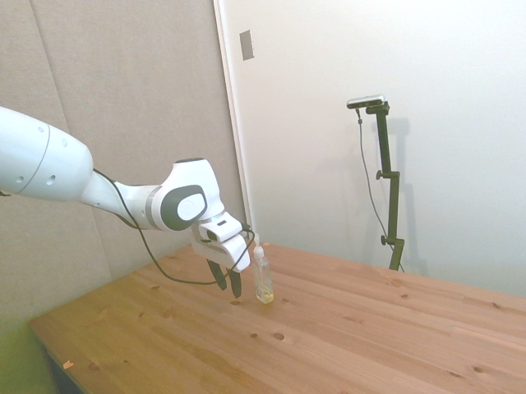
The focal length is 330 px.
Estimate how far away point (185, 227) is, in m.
0.648
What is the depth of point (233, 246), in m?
0.694
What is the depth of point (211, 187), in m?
0.704
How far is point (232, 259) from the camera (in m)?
0.697
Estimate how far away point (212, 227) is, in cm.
70.2
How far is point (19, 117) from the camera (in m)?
0.429
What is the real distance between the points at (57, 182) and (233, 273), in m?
0.419
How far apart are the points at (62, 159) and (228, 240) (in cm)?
35.0
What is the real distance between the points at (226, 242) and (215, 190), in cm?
11.5
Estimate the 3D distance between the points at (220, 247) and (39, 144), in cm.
40.4
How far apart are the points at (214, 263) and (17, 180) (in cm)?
47.4
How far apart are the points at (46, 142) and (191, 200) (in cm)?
26.7
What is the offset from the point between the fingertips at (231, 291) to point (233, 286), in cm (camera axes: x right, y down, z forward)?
0.8, -2.7, -4.7
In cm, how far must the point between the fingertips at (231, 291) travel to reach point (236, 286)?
5.7
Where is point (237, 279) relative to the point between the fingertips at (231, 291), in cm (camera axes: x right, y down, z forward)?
1.9, -4.4, -5.3
